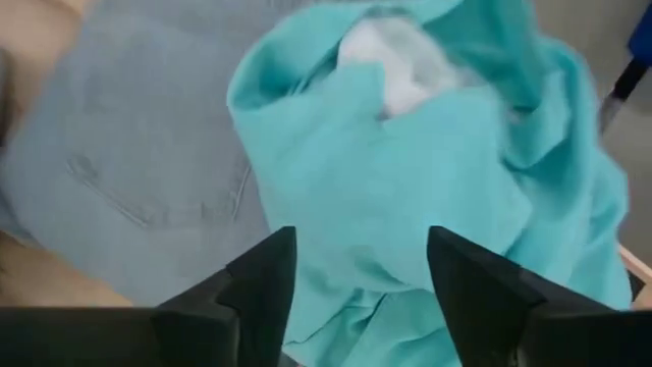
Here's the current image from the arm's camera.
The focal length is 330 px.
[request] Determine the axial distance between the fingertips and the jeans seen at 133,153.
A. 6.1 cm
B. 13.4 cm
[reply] B.
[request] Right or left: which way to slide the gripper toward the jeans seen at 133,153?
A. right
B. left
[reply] B.
